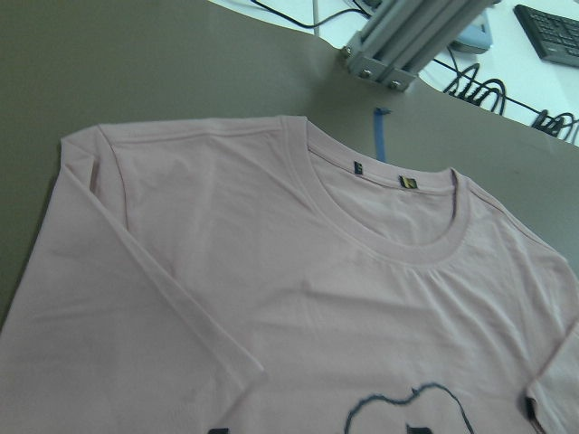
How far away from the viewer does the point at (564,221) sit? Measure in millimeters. Approximately 459 mm.
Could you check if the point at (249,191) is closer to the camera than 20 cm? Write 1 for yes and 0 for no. 0
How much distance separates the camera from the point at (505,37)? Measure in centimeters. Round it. Maybe 83 cm.
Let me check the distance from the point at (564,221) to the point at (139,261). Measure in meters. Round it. I get 0.44 m.
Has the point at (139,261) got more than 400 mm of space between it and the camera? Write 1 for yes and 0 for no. 0
